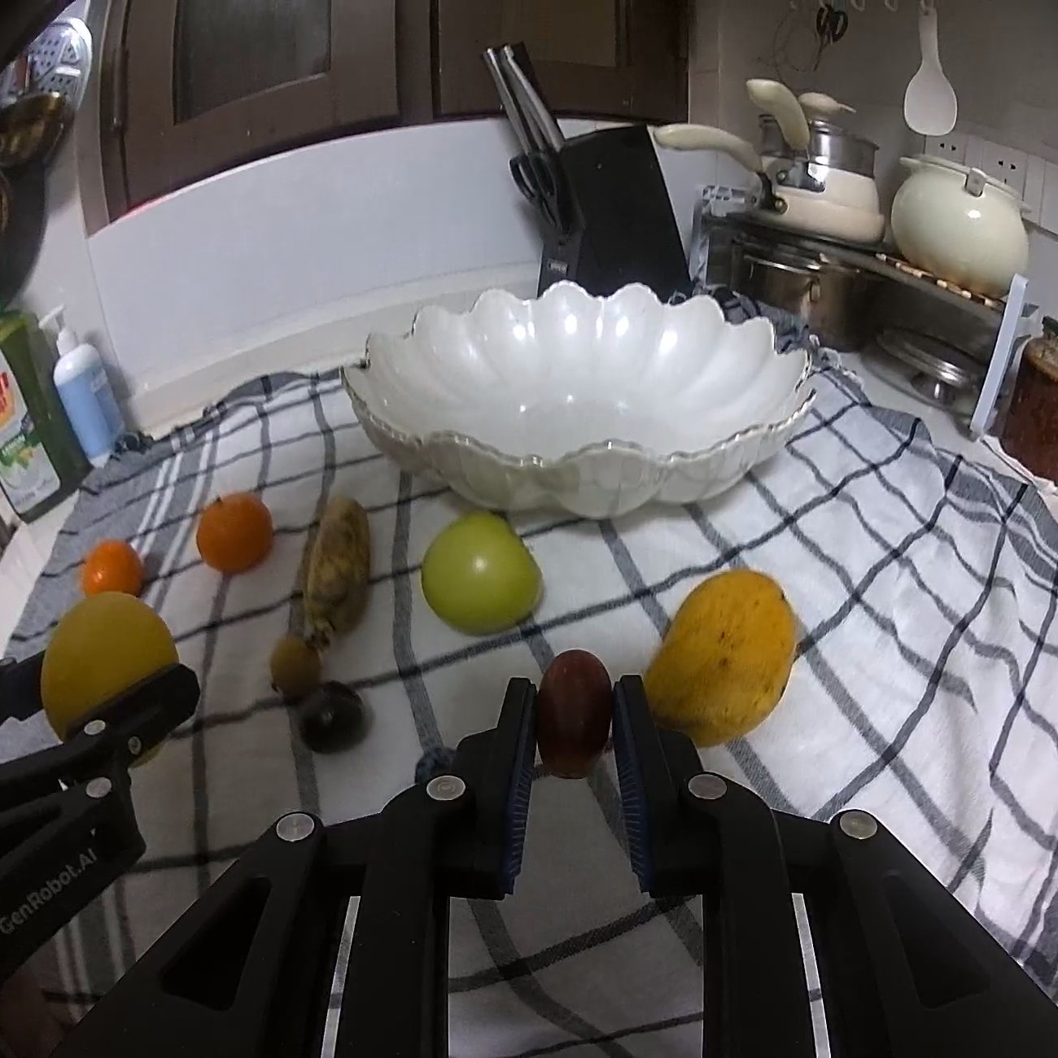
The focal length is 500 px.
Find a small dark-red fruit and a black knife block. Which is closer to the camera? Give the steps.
Small dark-red fruit: at (576, 709), depth ≈ 11.4 cm
Black knife block: at (615, 212), depth ≈ 41.0 cm
Comparison: 11.4 < 41.0
Closer: small dark-red fruit
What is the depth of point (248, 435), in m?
0.360
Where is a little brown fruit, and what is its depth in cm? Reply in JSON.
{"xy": [295, 663], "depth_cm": 17.9}
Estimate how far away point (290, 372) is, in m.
0.417
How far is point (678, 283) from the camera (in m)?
0.497
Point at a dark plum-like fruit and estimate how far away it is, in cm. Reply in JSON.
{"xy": [334, 715], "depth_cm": 15.9}
